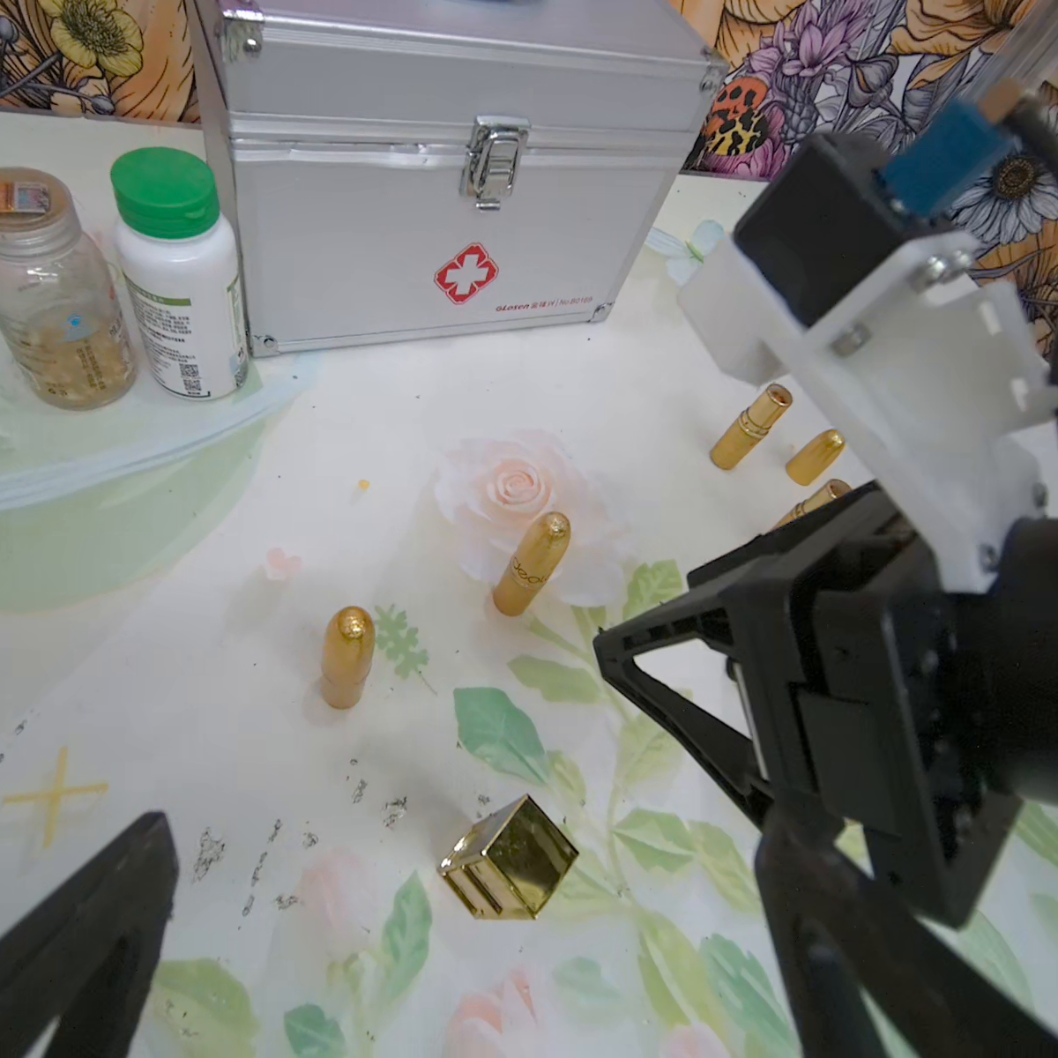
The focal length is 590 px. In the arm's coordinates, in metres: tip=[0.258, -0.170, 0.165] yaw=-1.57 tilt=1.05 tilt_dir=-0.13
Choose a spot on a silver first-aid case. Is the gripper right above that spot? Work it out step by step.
Silver first-aid case: at (433, 184)
Going straight down, the gripper lands at: (384, 887)
Error right in the picture ≈ -0.006 m (measured in the arm's xy plane; from this camera angle, the point appears right of the landing spot)
Error up in the picture ≈ 0.285 m
Picture right, in the arm's axes = (cos(yaw), sin(yaw)) = (cos(-1.57), sin(-1.57)) = (0.001, -1.000)
Picture up, in the arm's axes = (-sin(yaw), cos(yaw)) = (1.000, 0.001)
Move = error right · picture right + error up · picture up = -0.006 · (0.001, -1.000) + 0.285 · (1.000, 0.001) = (0.285, 0.006) m
New position = tip + move = (0.258, -0.170) + (0.285, 0.006) = (0.543, -0.164) m
Length of the move = √(0.285² + 0.006²) = 0.285 m
Lined up (within 0.02 m)? 0.285 ≥ 0.02, so no
